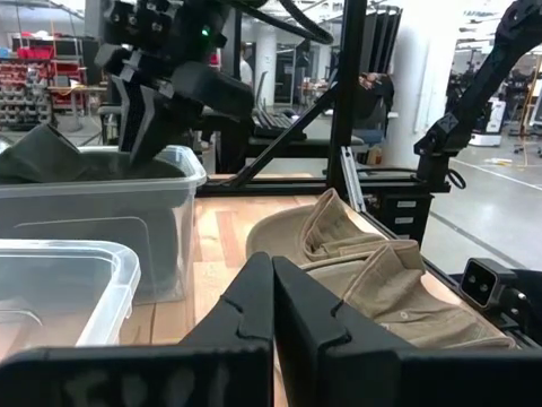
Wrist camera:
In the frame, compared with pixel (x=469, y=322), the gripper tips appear higher.
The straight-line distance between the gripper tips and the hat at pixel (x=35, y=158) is 13 inches.
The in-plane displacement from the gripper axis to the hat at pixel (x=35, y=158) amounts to 9 inches to the left and 1 inch down.
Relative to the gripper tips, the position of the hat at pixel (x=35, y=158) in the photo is higher.
